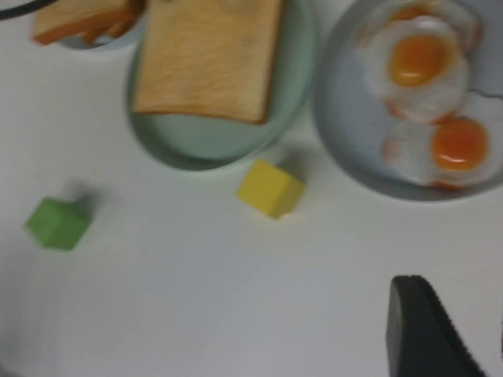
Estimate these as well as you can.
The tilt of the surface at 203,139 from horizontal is 1°.
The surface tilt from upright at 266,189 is 90°.
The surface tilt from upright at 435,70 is 75°.
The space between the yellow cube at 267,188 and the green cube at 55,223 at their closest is 7 inches.
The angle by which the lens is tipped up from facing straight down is 29°.
